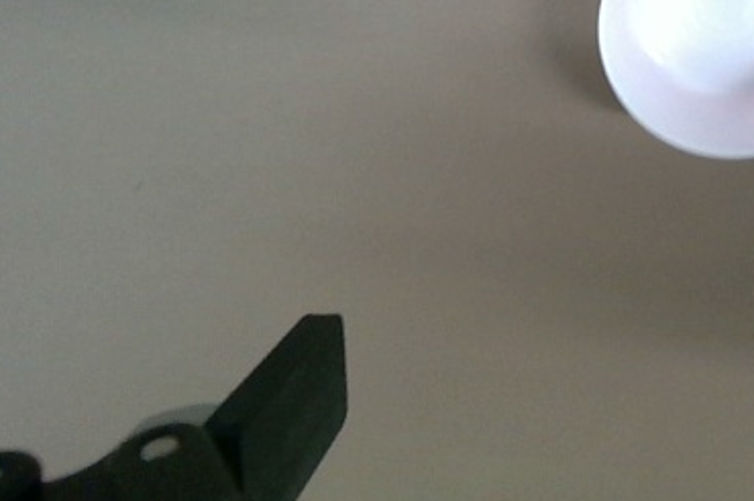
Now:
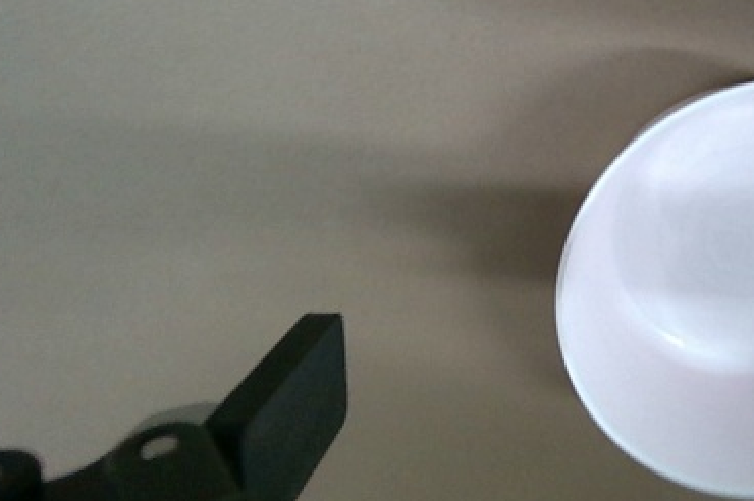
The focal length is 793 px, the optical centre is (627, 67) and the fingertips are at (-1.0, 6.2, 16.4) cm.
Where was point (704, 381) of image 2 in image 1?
[691, 94]
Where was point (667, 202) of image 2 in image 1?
out of view
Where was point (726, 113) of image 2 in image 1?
out of view
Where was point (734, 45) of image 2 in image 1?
out of view
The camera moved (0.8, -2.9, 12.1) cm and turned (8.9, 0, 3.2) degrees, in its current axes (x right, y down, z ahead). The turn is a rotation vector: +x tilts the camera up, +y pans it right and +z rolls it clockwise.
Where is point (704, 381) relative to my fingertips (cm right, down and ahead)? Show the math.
Same point in image 1: (691, 94)
Lens distortion: small
With the camera's turn undone = (691, 94) rotated by (-8.9, 0, -3.2) degrees = (697, 215)
Parallax in y = 215 − 381 = -166 px
Pixels from centre = 215 − 67 = 148 px
Depth = (focal length × move down − pixels from centre × move ahead) / parallax = (793 × (-2.9) − 148 × 12.1) / (-166) = (-2299.7 − 1790.8) / (-166) = -4090.5 / (-166) = 24.6 cm
Right of the camera = (x − centre x) × depth / focal length = (704 − 627) × 24.6 / 793 = 2.4 cm
Down from the camera = (y − centre y) × depth / focal length = (381 − 67) × 24.6 / 793 = 9.7 cm
Offset = (right, down, depth) − fingertips = (2.4, 9.7, 24.6) − (-1.0, 6.2, 16.4) = (3.4, 3.5, 8.2) cm
Is that point where the fingertips would close? no
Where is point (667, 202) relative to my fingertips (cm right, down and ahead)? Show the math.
Same point in image 1: out of view, so can't triangulate
Estimated depth ≈ 23.9 cm
Right of the camera = (x − centre x) × depth / focal length = (667 − 627) × 23.9 / 793 = 1.2 cm
Down from the camera = (y − centre y) × depth / focal length = (202 − 67) × 23.9 / 793 = 4.1 cm
Offset = (right, down, depth) − fingertips = (1.2, 4.1, 23.9) − (-1.0, 6.2, 16.4) = (2.2, -2.1, 7.5) cm
Is that point where the fingertips would close? no
